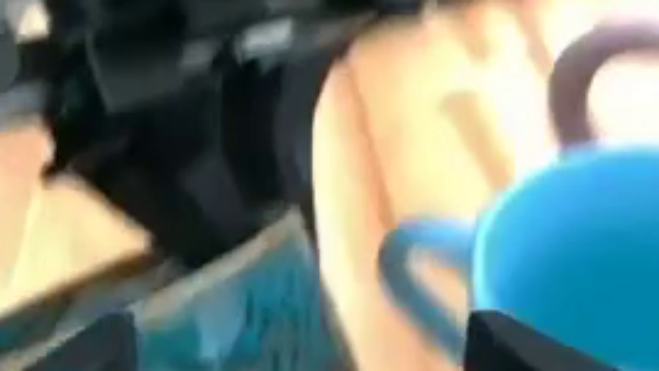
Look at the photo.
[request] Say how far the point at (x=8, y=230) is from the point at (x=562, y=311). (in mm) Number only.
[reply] 473
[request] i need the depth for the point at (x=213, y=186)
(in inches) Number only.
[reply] 8.0
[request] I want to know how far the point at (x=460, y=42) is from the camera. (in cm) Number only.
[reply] 69.4
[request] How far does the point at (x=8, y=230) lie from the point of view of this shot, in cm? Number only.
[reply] 59.2
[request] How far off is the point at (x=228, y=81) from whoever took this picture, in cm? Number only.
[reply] 20.2
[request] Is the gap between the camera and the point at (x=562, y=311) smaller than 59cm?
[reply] yes
